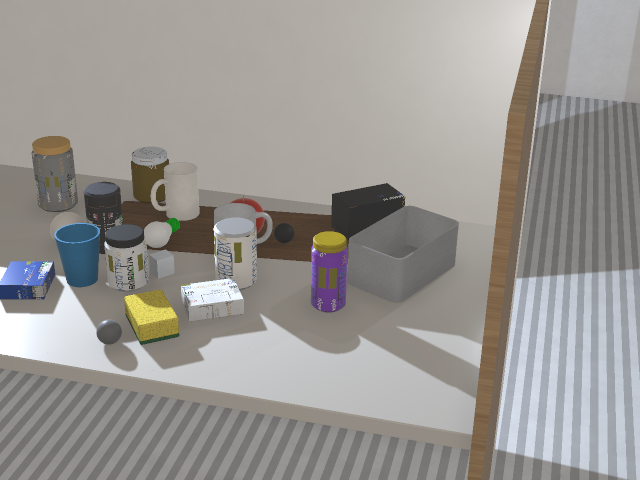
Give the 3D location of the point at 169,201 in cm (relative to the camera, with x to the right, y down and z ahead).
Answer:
(-30.0, -7.7, 193.3)

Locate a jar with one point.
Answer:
(148, 173)

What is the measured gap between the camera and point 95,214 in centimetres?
177.1

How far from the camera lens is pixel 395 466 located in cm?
248.0

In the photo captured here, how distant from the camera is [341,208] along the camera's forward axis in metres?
1.872

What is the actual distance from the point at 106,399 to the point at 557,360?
1.332 meters

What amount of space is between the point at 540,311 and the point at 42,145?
1.832 m

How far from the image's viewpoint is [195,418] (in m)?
2.641

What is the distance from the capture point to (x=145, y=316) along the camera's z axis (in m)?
1.553

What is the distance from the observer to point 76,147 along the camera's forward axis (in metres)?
2.436

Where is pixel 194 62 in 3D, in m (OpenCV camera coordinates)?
(-0.292, -0.413, 2.252)

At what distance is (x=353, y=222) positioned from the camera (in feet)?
6.110

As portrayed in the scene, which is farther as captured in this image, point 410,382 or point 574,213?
point 574,213

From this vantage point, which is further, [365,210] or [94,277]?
[365,210]

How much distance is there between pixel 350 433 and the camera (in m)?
2.595

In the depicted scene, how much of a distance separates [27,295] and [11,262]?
0.096m

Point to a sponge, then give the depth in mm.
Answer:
(151,317), 1550 mm

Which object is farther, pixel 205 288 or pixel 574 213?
pixel 574 213

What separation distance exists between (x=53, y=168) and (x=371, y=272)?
69.3 centimetres
